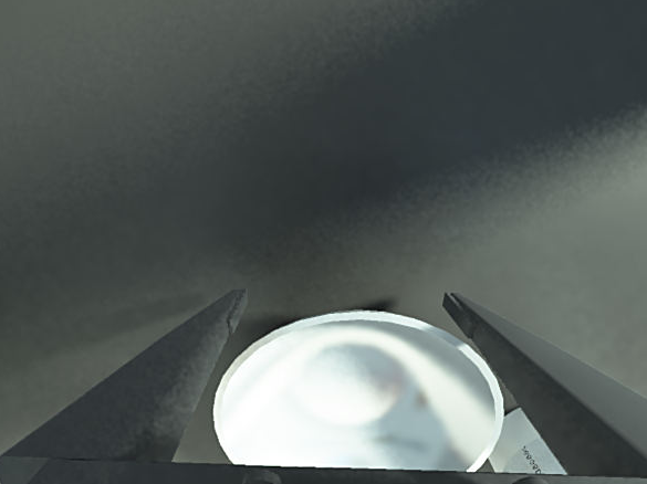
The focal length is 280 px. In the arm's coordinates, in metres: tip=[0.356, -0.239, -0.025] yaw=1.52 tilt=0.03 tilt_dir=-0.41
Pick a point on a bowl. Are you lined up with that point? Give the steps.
Bowl: at (359, 397)
Where the gripper would land: (343, 284)
Error right in the picture ≈ 0.011 m
Error up in the picture ≈ -0.061 m
Picture right, in the arm's axes = (cos(yaw), sin(yaw)) = (cos(1.52), sin(1.52)) = (0.051, 0.999)
Picture up, in the arm's axes = (-sin(yaw), cos(yaw)) = (-0.999, 0.051)
Move = error right · picture right + error up · picture up = 0.011 · (0.051, 0.999) + (-0.061) · (-0.999, 0.051) = (0.061, 0.008) m
Target = tip + move = (0.356, -0.239) + (0.061, 0.008) = (0.417, -0.231) m
Distance to move = √(0.061² + 0.008²) = 0.062 m
Lined up (within 0.02 m)? 0.062 ≥ 0.02, so no
